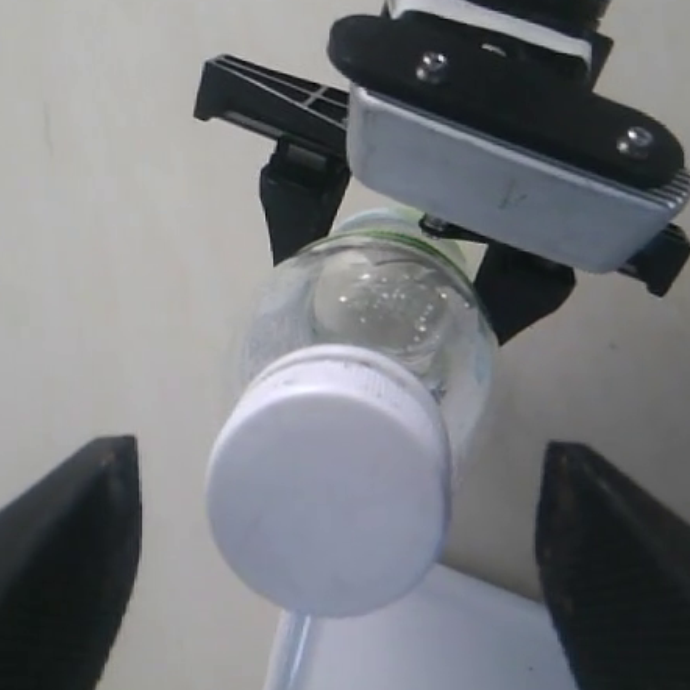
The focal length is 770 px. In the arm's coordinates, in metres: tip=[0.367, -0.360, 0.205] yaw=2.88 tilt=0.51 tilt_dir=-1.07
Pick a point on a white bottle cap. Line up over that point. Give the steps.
White bottle cap: at (330, 473)
Where the gripper would land: (349, 496)
Gap right in the picture ≈ -0.002 m
Gap up in the picture ≈ 0.005 m
Picture right, in the arm's axes = (cos(yaw), sin(yaw)) = (cos(2.88), sin(2.88)) = (-0.966, 0.259)
Picture up, in the arm's axes = (-sin(yaw), cos(yaw)) = (-0.259, -0.966)
Move = gap right × picture right + gap up × picture up = -0.002 × (-0.966, 0.259) + 0.005 × (-0.259, -0.966) = (0.001, -0.005) m
Target = tip + move = (0.367, -0.360) + (0.001, -0.005) = (0.368, -0.365) m
Length of the move = √(0.001² + (-0.005)²) = 0.005 m
Lined up already (within 0.02 m)? 0.005 < 0.02, so yes
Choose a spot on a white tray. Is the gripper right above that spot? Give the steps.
White tray: at (461, 639)
Where the gripper would land: (349, 496)
Gap right in the picture ≈ -0.031 m (measured parallel to the ground, though from here the point appears right of the landing spot)
Gap up in the picture ≈ -0.119 m
Picture right, in the arm's axes = (cos(yaw), sin(yaw)) = (cos(2.88), sin(2.88)) = (-0.966, 0.259)
Picture up, in the arm's axes = (-sin(yaw), cos(yaw)) = (-0.259, -0.966)
Move = gap right × picture right + gap up × picture up = -0.031 × (-0.966, 0.259) + (-0.119) × (-0.259, -0.966) = (0.061, 0.107) m
Target = tip + move = (0.367, -0.360) + (0.061, 0.107) = (0.428, -0.253) m
Length of the move = √(0.061² + 0.107²) = 0.123 m
Lined up (within 0.02 m)? 0.123 ≥ 0.02, so no
